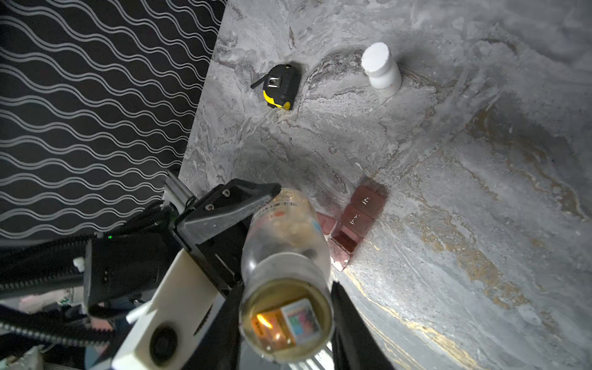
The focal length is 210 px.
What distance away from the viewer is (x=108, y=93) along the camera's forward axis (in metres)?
0.516

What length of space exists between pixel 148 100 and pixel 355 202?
0.613 m

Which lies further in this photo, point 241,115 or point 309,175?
point 241,115

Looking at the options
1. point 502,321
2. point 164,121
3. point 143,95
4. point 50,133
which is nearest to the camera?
point 502,321

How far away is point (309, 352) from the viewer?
77mm

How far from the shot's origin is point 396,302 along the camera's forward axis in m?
0.266

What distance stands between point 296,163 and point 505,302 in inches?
11.96

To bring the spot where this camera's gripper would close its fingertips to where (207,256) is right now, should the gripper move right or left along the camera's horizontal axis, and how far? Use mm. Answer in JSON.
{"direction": "left", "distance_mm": 65}

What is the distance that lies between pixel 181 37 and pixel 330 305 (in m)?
0.731

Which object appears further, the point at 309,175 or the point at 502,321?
the point at 309,175

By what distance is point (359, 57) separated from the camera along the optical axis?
1.067 feet

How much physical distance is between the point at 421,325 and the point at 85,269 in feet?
1.185

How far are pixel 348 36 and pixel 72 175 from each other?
696 mm

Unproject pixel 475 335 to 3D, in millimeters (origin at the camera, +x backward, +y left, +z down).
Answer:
(-220, -201, 155)

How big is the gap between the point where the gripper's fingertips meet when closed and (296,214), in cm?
4.3

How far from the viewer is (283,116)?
41.0 centimetres

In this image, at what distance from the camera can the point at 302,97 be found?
38.6 cm

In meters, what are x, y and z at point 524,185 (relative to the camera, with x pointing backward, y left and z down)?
(-0.208, -0.240, 0.005)

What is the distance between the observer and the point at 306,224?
0.385 feet

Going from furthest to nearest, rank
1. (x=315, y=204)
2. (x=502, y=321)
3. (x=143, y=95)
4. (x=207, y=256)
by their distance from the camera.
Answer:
1. (x=143, y=95)
2. (x=315, y=204)
3. (x=502, y=321)
4. (x=207, y=256)

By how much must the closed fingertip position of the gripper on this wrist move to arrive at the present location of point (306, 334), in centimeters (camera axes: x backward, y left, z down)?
(1.7, -0.9, 0.4)

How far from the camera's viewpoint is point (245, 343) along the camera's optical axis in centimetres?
6.3

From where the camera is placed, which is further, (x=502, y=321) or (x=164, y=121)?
(x=164, y=121)

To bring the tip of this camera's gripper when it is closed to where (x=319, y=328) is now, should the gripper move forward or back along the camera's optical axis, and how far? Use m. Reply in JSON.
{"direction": "back", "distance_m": 0.020}

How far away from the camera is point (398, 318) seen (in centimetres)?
26.3

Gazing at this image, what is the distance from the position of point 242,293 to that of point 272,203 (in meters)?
0.061

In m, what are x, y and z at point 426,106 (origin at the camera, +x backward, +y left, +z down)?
(-0.265, -0.180, -0.088)
